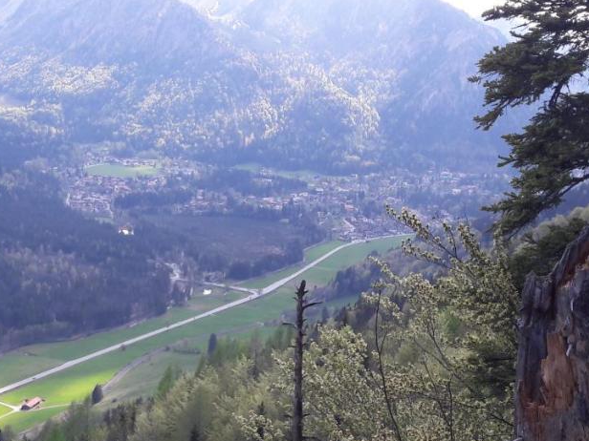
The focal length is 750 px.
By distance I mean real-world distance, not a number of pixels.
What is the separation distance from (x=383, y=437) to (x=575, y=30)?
726 cm

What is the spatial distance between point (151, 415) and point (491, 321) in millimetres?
42999

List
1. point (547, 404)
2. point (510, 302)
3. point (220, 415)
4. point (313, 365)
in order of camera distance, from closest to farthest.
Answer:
point (547, 404)
point (510, 302)
point (313, 365)
point (220, 415)

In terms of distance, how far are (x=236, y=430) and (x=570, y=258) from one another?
31.6m

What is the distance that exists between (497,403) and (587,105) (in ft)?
16.4

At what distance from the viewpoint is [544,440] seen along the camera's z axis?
7.86 metres

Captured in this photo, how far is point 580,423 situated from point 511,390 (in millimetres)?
3653

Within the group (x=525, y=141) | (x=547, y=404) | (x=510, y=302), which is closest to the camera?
(x=547, y=404)

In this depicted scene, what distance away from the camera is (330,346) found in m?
15.2

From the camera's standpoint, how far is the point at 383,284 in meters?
10.6

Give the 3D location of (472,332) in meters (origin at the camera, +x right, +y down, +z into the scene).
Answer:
(2.81, 1.78, 12.26)

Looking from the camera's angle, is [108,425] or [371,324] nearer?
[371,324]

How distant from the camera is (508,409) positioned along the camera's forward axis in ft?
38.1

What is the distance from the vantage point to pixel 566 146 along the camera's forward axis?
12.1 m

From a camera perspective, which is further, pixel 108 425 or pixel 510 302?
pixel 108 425

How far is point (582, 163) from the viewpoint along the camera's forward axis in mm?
12248

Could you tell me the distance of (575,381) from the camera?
7.82 m

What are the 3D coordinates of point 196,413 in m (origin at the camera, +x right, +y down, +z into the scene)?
(-5.80, 11.35, 44.01)

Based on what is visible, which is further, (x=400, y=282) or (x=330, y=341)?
(x=330, y=341)

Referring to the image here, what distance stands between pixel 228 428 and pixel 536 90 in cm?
2912

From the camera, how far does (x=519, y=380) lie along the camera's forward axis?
8201 mm

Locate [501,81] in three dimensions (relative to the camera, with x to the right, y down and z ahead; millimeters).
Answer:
(3398, -2306, 12703)

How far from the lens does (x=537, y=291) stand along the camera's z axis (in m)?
8.20
